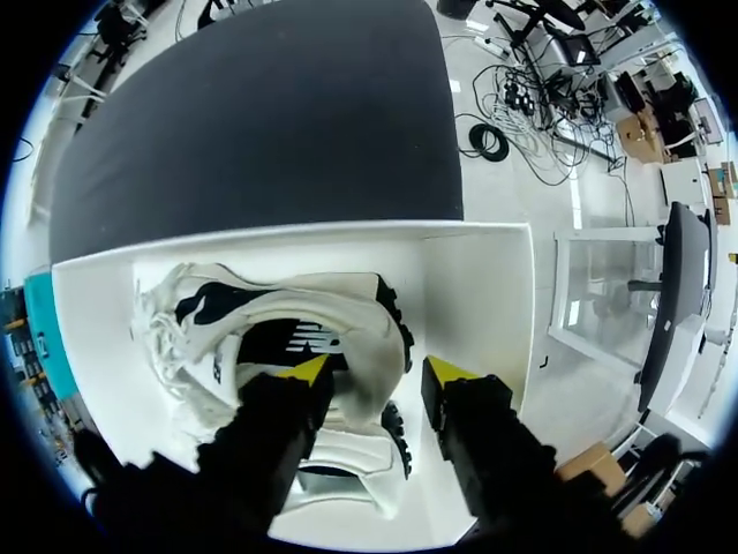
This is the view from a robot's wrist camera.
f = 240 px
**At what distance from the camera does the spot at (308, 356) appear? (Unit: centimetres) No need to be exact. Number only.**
18

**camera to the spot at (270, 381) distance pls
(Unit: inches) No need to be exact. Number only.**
3

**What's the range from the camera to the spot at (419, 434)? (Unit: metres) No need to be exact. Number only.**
0.23

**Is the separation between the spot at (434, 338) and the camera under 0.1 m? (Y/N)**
N

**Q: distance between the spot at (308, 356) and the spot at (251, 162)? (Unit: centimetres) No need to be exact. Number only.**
19

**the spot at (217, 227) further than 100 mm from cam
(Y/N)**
Y

